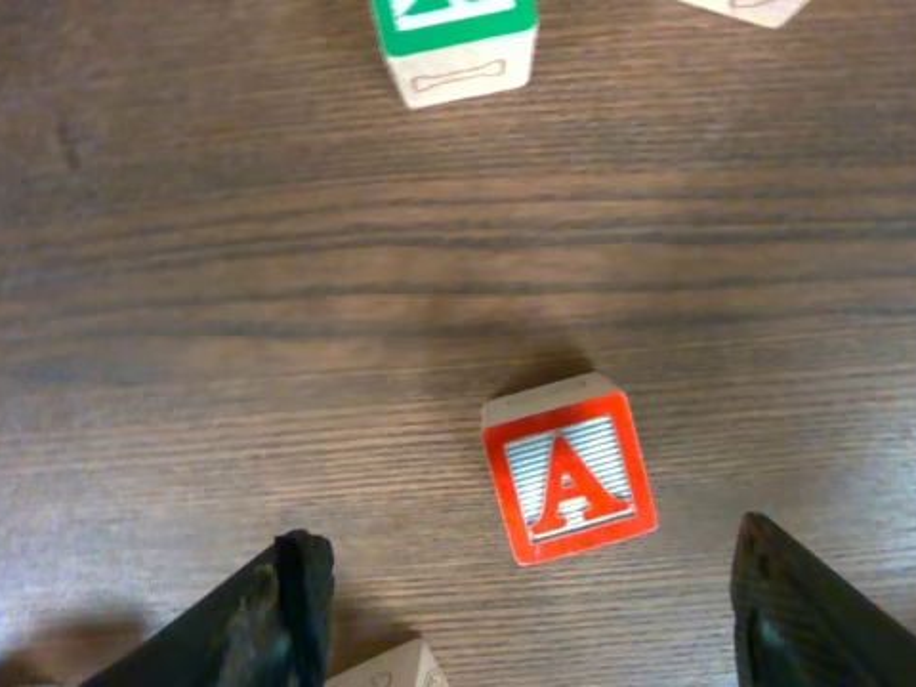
**Still short of the block at pixel (562, 447) after the jaws advance 6cm straight ahead? Write 1 for yes and 0 for no.**
0

**The block at pixel (562, 447): left or right of the hand?**
Right.

